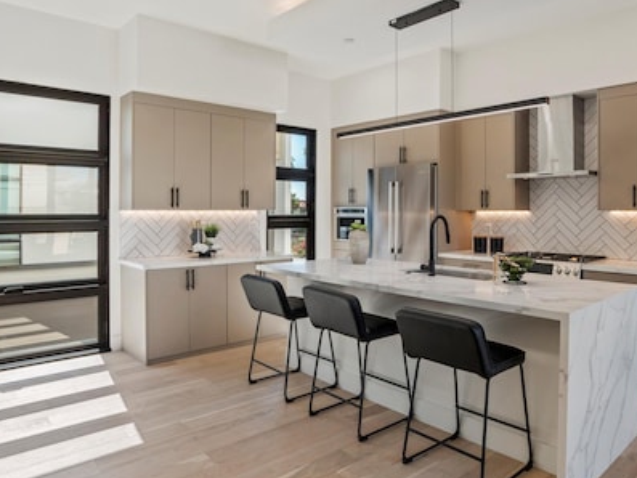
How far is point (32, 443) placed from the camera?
3.12 m

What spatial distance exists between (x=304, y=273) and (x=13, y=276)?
276 cm

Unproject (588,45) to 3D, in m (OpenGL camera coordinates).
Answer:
(2.41, 1.73, -4.37)

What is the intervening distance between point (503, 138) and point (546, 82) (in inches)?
25.5

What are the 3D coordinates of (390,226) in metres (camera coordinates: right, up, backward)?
(0.81, 0.14, -5.64)

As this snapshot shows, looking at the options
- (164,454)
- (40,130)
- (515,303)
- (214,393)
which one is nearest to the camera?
(515,303)

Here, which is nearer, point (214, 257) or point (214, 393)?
point (214, 393)

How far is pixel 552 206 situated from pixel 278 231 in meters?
3.16

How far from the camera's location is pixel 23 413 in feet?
11.7

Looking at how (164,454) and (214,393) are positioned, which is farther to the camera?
(214,393)

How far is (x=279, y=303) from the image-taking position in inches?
141

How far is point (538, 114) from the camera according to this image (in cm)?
495

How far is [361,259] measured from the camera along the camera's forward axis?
153 inches

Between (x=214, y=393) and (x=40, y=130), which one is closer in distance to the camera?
(x=214, y=393)

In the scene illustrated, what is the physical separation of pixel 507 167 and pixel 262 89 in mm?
2660

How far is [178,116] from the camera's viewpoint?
193 inches

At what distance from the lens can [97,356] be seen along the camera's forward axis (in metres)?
4.87

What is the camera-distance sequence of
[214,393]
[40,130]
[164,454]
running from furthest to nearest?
[40,130] → [214,393] → [164,454]

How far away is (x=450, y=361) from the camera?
8.10 feet

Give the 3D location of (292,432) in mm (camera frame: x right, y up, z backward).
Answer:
(-151, -1178, -3202)

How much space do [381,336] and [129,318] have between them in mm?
2855

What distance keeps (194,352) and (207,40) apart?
9.82ft

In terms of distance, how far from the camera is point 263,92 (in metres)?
5.39
